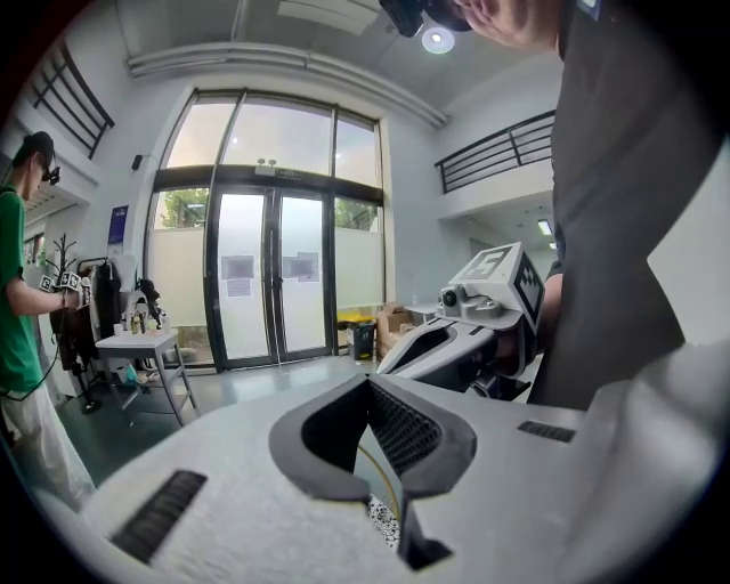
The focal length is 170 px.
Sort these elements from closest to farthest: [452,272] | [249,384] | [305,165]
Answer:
1. [249,384]
2. [305,165]
3. [452,272]

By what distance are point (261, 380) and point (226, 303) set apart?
1002 mm

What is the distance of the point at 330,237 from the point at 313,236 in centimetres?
23.2

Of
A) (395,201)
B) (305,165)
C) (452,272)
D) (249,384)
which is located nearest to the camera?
(249,384)

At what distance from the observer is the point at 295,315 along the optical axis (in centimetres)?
216.7

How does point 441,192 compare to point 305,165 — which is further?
point 441,192

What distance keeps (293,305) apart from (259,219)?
1.186 meters

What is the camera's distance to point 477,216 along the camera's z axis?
3.182 meters

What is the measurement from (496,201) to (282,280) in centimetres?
309.9

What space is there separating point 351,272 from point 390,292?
674mm

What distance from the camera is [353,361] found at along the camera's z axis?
2228mm

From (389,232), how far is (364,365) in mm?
1961

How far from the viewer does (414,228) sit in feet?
8.683

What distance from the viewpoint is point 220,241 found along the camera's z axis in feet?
5.482

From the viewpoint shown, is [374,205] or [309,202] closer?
[309,202]

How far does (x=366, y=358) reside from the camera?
2289mm

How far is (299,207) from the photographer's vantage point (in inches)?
82.35

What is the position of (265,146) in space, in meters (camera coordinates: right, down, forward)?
(-1.396, -2.029, 1.754)

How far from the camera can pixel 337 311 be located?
237.3 centimetres

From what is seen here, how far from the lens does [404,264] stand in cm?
257.5

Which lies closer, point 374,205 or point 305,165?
point 305,165

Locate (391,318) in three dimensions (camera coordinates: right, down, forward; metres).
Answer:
(0.326, 0.331, 2.144)

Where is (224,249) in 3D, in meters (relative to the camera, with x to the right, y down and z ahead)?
(-1.707, -0.525, 1.699)
